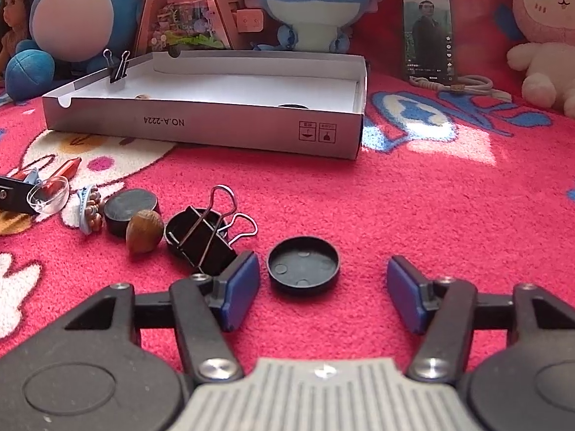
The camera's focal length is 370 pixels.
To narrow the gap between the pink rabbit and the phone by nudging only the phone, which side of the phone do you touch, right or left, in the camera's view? left
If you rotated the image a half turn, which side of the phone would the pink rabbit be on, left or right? left
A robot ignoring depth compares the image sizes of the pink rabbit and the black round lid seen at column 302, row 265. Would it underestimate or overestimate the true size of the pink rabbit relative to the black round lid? underestimate
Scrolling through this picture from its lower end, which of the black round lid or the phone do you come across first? the black round lid
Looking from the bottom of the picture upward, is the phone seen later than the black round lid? yes
